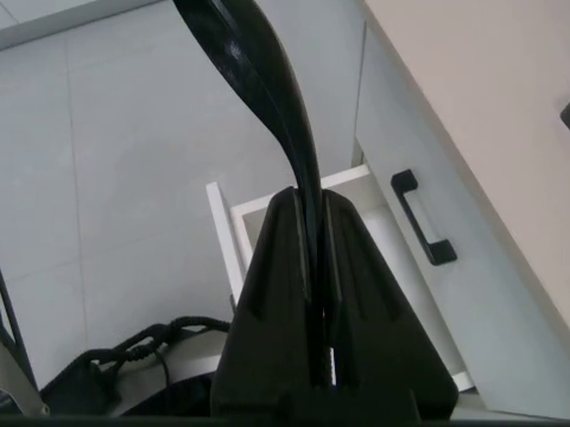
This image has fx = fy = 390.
- depth of the spot at (480, 87)
A rough figure will do.
- 32 centimeters
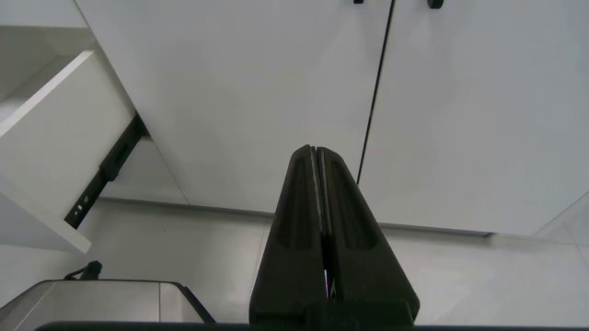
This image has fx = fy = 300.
- depth of the spot at (486, 157)
A rough figure will do.
- 50 centimeters
